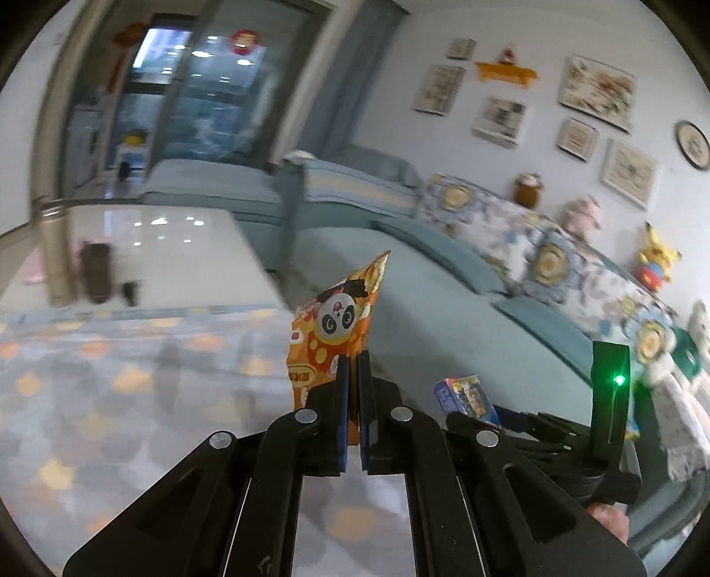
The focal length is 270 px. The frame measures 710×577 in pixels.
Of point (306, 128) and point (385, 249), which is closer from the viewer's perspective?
point (385, 249)

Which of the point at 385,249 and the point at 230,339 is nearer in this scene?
the point at 230,339

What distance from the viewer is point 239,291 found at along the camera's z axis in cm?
53.4

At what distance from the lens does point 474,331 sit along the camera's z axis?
689mm

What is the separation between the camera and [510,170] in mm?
1235

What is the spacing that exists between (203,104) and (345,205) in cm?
171.0

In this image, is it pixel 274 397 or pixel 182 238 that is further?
pixel 182 238

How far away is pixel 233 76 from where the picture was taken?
1532mm

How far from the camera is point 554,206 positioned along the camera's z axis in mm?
1067

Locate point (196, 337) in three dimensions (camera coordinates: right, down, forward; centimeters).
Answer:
(-25.3, 6.9, 37.8)

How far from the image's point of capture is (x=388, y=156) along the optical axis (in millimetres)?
1759

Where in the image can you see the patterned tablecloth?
(111, 377)

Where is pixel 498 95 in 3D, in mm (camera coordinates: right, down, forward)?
(889, -1233, 1179)

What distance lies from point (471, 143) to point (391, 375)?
1.47 meters

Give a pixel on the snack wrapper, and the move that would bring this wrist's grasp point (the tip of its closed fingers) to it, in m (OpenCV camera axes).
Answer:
(337, 329), offset (-0.009, -0.017, 0.007)

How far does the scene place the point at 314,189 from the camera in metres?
1.04

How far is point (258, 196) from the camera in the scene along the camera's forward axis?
45.01 inches

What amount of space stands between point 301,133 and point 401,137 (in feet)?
2.70

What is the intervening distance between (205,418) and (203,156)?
7.722 feet
